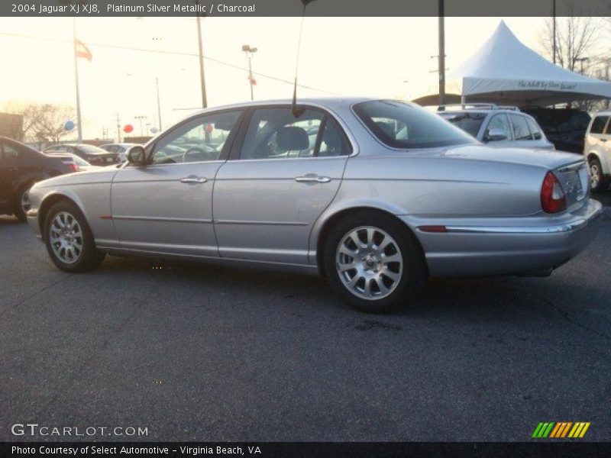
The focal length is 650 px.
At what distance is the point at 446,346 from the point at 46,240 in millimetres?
4132

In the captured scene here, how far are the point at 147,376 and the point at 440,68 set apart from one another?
14635 millimetres

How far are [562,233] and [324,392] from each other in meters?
1.83

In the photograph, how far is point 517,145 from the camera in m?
8.48

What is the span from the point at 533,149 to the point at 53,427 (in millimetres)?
3706

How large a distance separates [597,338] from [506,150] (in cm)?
140

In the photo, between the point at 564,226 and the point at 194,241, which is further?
the point at 194,241

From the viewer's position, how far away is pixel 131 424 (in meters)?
2.90

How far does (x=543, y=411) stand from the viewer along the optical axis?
9.49 feet

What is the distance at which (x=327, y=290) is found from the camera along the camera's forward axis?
519 cm

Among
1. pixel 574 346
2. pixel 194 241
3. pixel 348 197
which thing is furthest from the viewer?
pixel 194 241

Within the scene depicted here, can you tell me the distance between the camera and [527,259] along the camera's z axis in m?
3.99

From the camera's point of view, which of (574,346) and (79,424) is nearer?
(79,424)

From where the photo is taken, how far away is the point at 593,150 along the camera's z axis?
12.5 m

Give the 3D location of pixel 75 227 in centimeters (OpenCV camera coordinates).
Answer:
(-213, -2, 598)

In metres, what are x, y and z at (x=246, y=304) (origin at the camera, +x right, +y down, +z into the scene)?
(-0.44, 0.56, 4.79)

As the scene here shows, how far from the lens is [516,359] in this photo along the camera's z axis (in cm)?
353

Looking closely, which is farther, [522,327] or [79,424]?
[522,327]

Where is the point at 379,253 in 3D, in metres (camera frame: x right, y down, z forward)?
(0.49, 0.17, 4.34)

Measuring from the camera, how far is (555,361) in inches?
137

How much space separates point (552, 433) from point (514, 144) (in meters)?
6.24

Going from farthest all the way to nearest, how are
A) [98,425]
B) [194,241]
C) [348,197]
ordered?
[194,241]
[348,197]
[98,425]

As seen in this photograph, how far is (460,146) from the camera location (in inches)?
184
